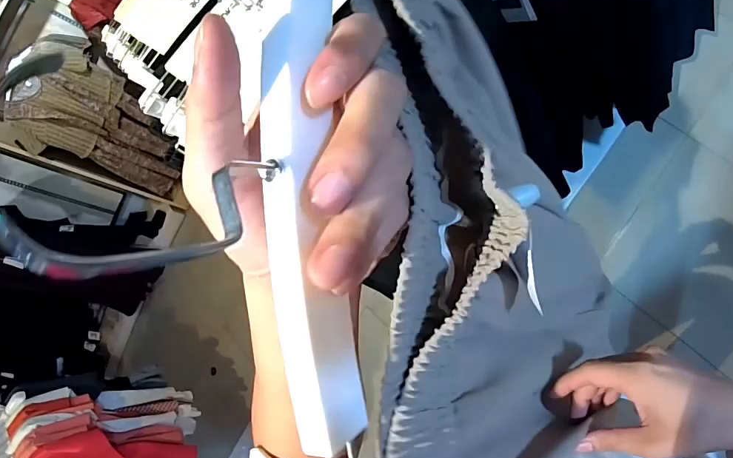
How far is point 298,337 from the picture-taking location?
15.1cm

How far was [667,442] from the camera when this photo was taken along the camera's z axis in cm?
24.1

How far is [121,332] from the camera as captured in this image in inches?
100.38

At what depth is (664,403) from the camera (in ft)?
0.814

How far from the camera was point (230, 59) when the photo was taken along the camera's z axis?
5.29 inches

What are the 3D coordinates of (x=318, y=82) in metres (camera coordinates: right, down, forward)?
(-0.017, -0.049, 0.148)

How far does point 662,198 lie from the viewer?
1.189m

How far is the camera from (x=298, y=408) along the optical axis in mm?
153

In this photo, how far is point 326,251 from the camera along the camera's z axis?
147 millimetres

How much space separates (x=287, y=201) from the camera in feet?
0.489
